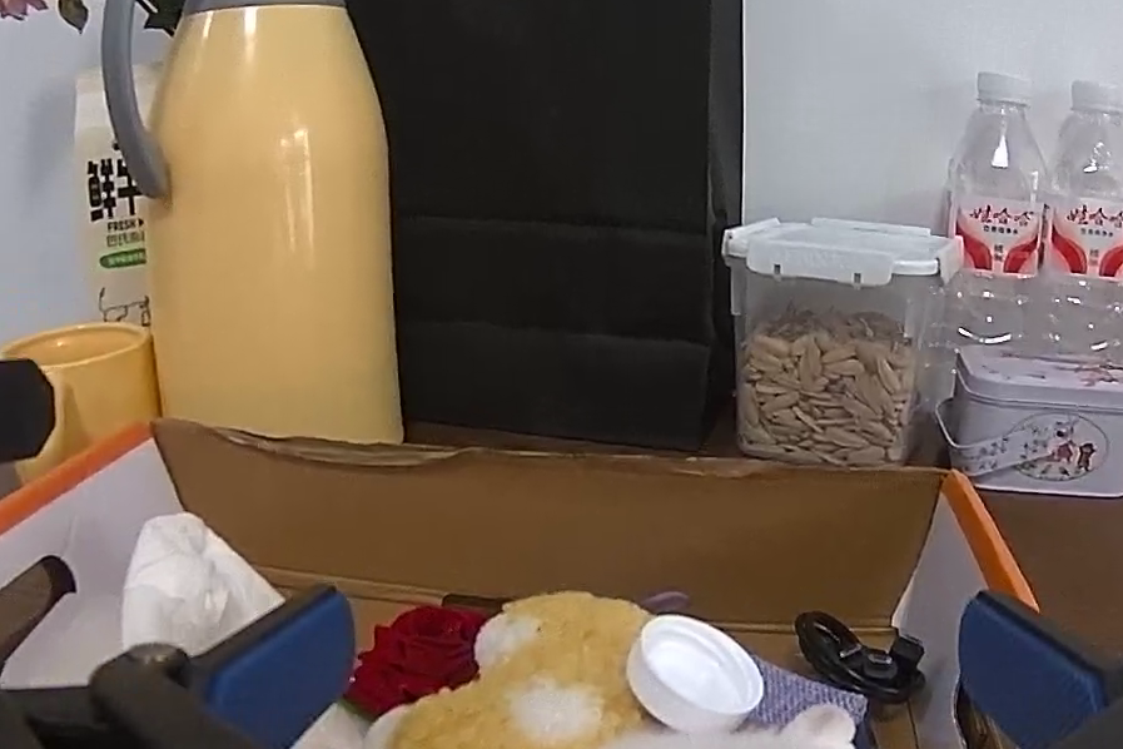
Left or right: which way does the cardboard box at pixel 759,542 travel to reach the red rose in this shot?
left

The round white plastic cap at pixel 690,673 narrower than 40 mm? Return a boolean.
true

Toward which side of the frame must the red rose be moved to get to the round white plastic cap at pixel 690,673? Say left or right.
right

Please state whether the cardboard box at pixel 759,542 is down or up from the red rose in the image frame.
up

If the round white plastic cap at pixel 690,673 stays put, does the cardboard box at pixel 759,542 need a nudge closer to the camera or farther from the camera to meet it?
closer

